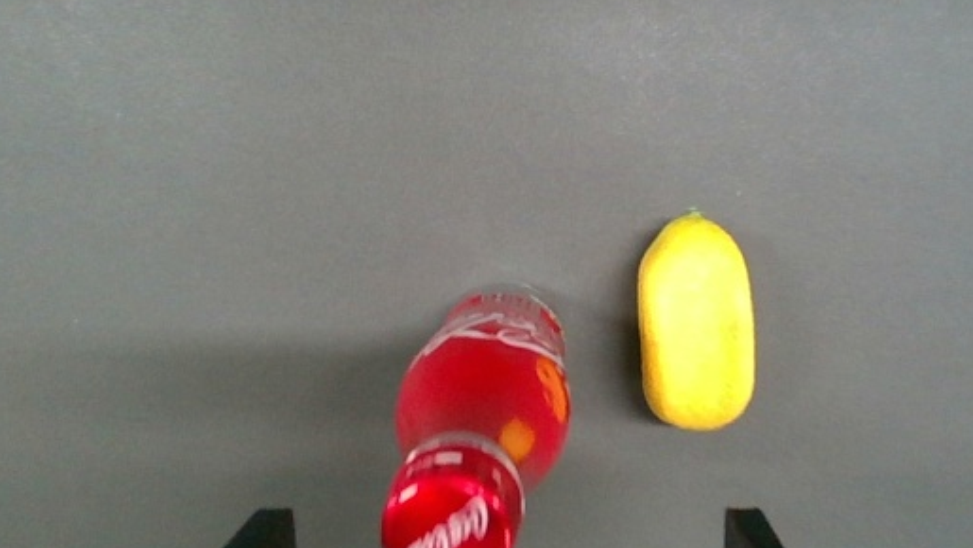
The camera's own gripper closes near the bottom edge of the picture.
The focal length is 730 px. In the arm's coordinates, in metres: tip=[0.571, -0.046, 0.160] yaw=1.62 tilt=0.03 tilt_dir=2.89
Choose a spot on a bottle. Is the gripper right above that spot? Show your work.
Bottle: pixel (473, 439)
Spot straight below the gripper: (501, 522)
Error right in the image ~ -0.006 m
Error up in the image ~ 0.016 m
Image right, in the arm's axes = (cos(yaw), sin(yaw)) = (cos(1.62), sin(1.62)) = (-0.049, 0.999)
Image up, in the arm's axes = (-sin(yaw), cos(yaw)) = (-0.999, -0.049)
Move = error right * image right + error up * image up = -0.006 * (-0.049, 0.999) + 0.016 * (-0.999, -0.049) = (-0.016, -0.007) m
Goal = tip + move = (0.571, -0.046) + (-0.016, -0.007) = (0.555, -0.053) m
Distance to move = sqrt((-0.016)**2 + (-0.007)**2) = 0.017 m
Lined up (within 0.02 m)? 0.017 < 0.02, so yes
